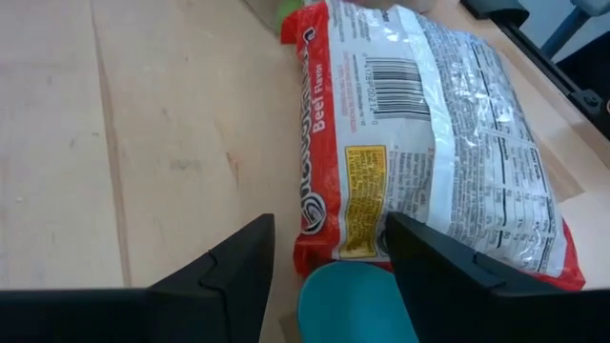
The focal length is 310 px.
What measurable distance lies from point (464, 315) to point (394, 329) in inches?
1.66

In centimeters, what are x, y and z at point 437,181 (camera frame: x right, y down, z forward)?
(4.3, 0.2, 10.1)

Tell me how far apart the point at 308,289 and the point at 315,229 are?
0.059 ft

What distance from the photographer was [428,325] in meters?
0.078

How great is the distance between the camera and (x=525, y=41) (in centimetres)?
24.0

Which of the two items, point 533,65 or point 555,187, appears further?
point 533,65

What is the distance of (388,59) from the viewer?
123 mm

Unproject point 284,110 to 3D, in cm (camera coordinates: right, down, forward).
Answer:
(-1.1, -3.1, 15.1)

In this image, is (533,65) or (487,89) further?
(533,65)

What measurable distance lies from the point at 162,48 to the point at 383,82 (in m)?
0.113

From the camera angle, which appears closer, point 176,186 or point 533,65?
point 176,186

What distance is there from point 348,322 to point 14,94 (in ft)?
0.509

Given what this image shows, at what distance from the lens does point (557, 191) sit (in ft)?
0.531

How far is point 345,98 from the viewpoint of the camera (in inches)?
4.33

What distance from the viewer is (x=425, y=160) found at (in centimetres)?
10.2

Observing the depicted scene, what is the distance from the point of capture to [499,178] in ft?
0.362

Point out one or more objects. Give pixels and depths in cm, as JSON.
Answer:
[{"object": "teal spatula", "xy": [357, 305], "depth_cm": 9.6}, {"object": "red ramen packet", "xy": [418, 143], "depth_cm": 10.3}]

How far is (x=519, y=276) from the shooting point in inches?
2.48
